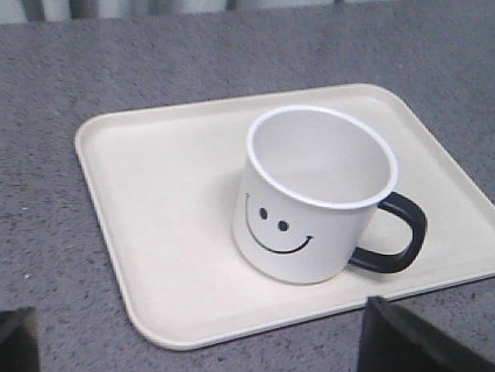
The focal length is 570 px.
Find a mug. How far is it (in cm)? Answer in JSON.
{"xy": [321, 172], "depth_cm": 40.4}
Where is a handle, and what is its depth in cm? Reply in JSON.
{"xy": [380, 263], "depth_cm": 37.8}
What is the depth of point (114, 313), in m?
0.357
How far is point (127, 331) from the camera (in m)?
0.350
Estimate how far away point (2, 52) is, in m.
0.524
